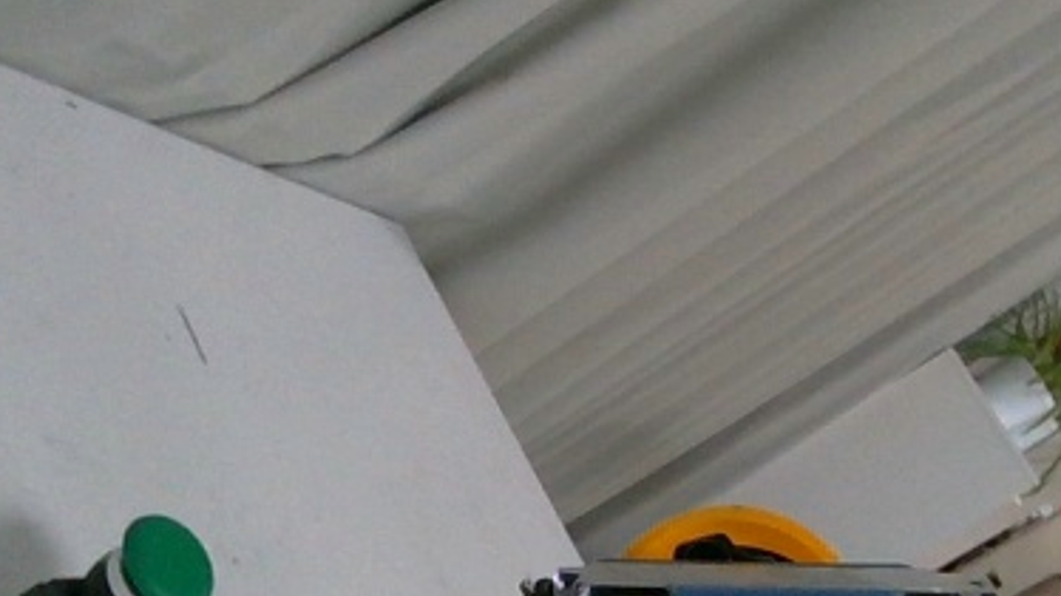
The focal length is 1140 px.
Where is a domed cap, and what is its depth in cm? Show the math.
Pixel: (168, 566)
Edge pixels: (137, 594), (193, 538)
Apparent size = √((193 - 137)² + (594 - 538)²) = 79 px
Actual size ≈ 2.8 cm
Distance from the camera = focal length · actual size / apparent size = 1140 · 2.8 / 79 = 40.4 cm
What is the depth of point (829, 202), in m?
1.25
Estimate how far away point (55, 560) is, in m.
0.44
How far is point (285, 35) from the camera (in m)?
0.66
